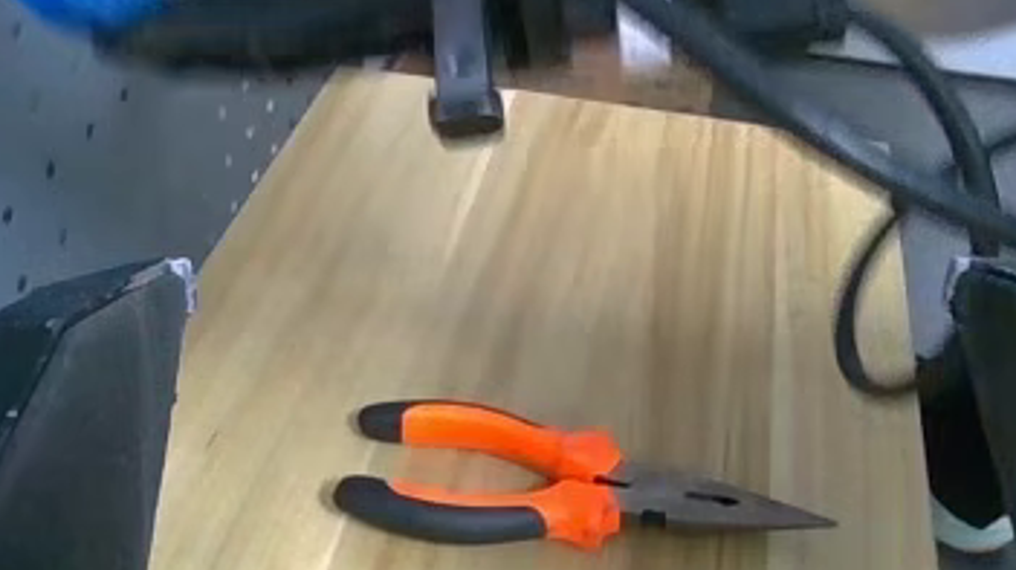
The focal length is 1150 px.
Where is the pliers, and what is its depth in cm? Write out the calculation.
Position in the image: (600, 490)
Opposite edges: (578, 544), (594, 432)
Apparent span = √((594 - 578)² + (544 - 432)²) = 113 px
True span ≈ 3.9 cm
Depth = focal length × true span / apparent span = 1150 × 3.9 / 113 = 39.7 cm
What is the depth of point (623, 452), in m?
0.40
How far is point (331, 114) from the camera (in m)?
0.58
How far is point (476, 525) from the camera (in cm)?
36.2
